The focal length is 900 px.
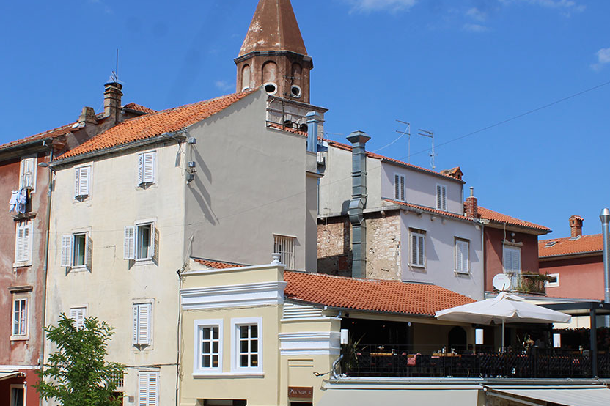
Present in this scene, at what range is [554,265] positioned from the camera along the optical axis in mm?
54565

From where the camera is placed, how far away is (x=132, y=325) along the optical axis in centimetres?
3250

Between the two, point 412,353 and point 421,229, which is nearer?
point 412,353

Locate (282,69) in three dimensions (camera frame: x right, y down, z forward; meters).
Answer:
(-1.21, -7.18, 48.90)

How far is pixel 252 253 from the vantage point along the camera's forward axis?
111 ft

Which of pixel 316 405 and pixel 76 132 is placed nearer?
pixel 316 405

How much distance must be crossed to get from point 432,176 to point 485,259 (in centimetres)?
466

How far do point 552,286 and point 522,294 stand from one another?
12.5 metres

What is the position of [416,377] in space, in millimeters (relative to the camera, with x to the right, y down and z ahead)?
(3119, 4856, 25087)

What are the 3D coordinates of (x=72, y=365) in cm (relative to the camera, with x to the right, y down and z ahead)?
(-767, 534, 2947)

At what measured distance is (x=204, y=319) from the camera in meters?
30.0

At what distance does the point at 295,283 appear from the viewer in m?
29.6

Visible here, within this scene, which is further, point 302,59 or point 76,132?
point 302,59

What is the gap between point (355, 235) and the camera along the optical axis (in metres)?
38.4

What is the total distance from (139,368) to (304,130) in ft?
56.5

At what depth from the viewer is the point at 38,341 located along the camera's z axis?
118 ft

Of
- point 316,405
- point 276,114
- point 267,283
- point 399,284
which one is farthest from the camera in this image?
point 276,114

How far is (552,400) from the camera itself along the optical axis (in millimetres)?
23935

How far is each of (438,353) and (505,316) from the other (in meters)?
2.34

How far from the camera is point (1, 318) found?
37.8 metres

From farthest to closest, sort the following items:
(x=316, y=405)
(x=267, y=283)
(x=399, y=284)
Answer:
1. (x=399, y=284)
2. (x=267, y=283)
3. (x=316, y=405)

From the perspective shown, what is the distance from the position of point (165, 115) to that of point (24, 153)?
6.45 metres

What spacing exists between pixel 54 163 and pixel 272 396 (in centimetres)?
1538
